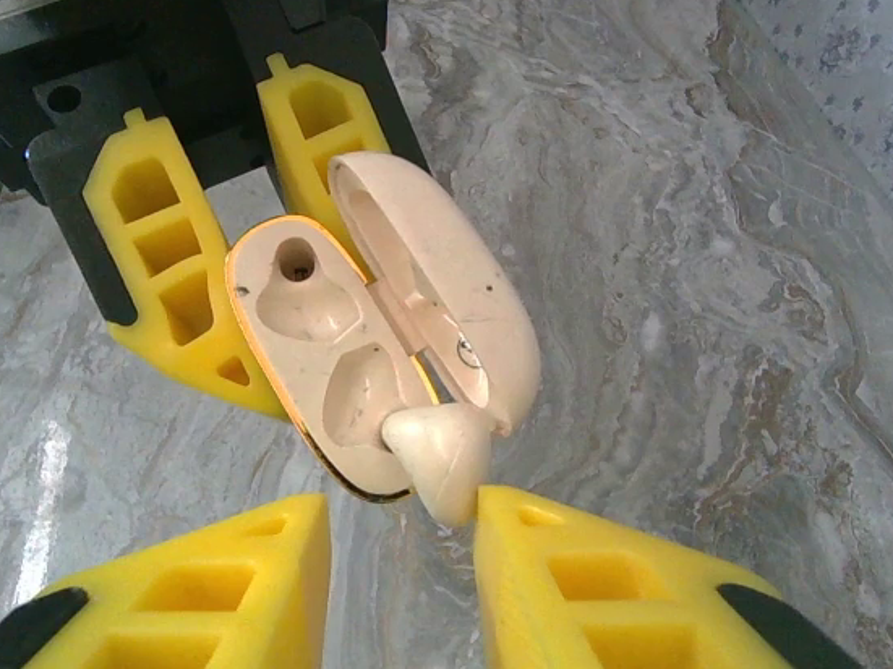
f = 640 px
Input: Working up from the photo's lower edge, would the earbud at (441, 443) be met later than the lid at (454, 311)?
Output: No.
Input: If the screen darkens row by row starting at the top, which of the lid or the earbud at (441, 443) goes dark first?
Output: The lid.
